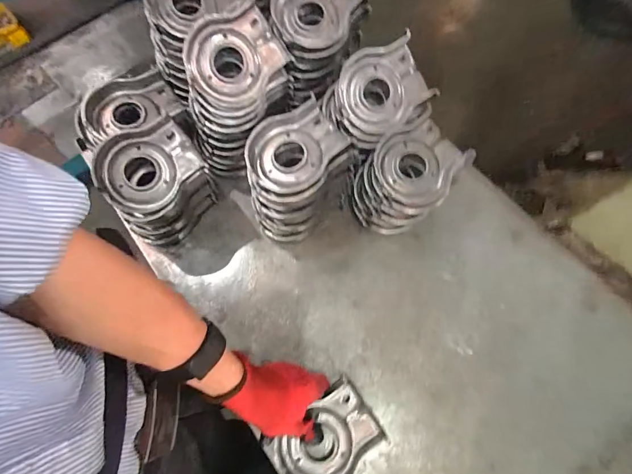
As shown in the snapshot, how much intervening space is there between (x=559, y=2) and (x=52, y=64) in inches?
83.05

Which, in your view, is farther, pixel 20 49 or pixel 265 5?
pixel 20 49

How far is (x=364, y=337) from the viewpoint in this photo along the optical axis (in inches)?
18.88

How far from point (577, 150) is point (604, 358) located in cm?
107.8

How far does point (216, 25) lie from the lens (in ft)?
1.42

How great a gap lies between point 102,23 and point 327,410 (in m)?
1.83

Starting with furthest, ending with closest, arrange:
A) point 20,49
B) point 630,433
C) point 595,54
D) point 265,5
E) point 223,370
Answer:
point 20,49
point 595,54
point 265,5
point 630,433
point 223,370

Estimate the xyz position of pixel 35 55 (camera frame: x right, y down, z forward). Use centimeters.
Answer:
(-119.3, -77.3, 147.9)

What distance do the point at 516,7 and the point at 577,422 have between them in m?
1.76

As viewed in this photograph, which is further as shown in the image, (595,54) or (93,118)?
(595,54)

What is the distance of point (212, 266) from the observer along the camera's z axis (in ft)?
1.73

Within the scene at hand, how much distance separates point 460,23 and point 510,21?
233 mm

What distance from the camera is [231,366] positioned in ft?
1.06

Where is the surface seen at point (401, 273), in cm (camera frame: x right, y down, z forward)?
(12.7, 5.4, 51.6)

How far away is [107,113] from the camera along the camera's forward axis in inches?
18.80

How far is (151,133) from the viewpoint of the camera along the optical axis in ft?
1.46

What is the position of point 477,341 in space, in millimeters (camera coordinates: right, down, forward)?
(217, 141, 467)

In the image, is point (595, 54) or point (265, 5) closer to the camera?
point (265, 5)

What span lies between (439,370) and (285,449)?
219mm

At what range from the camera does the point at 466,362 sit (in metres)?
0.46

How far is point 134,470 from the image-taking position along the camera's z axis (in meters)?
0.30

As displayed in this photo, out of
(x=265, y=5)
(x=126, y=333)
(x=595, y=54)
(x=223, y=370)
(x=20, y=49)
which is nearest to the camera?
(x=126, y=333)

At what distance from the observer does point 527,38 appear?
1.51 metres
